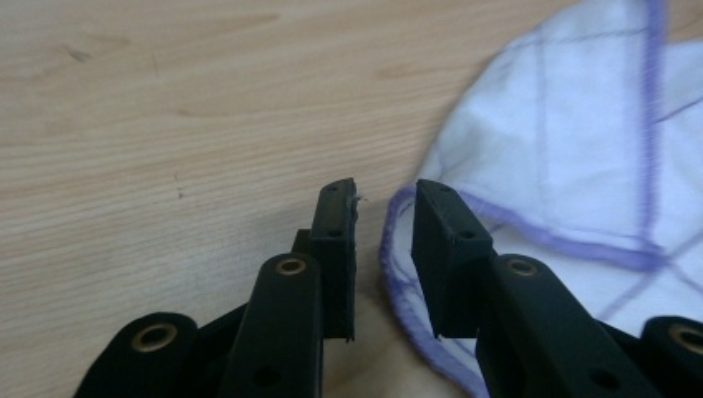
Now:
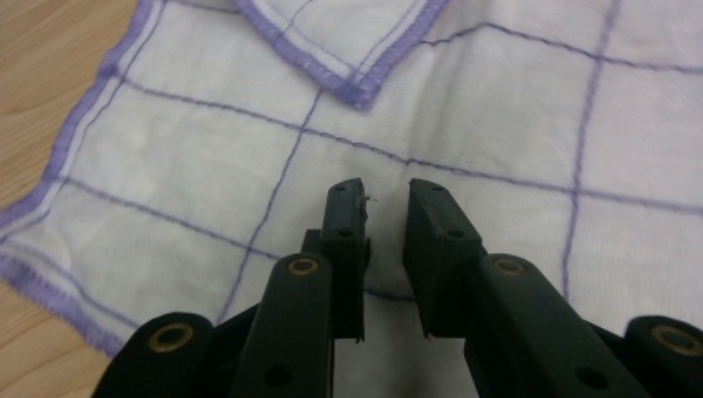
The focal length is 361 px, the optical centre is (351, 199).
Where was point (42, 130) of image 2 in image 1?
[217, 140]
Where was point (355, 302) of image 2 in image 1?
on the gripper
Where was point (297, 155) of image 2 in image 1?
hidden
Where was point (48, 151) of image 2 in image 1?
[222, 165]
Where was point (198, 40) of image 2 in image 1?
[391, 111]
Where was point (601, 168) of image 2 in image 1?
out of view
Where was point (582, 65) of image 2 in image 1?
out of view
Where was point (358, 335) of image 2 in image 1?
on the gripper
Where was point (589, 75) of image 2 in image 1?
out of view
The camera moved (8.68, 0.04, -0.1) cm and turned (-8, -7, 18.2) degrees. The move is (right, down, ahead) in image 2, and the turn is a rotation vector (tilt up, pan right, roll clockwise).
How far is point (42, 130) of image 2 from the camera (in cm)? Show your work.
In image 1: (217, 140)
Lens distortion: small
Without the rotation = (217, 140) rotated by (8, 7, -18.2) degrees = (243, 129)
Parallax in x = 243 - 42 = 201 px
Pixels from centre = 243 - 351 = -108 px
Depth = (focal length * move right - pixels from centre * move ahead) / parallax = (361 * 8.68 - (-108) * (-0.1)) / 201 = (3133.48 - 10.8) / 201 = 3122.68 / 201 = 15.5 cm
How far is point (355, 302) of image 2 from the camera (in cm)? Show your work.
In image 1: it moves with the camera, so can't triangulate
Depth by eye ≈ 7.5 cm
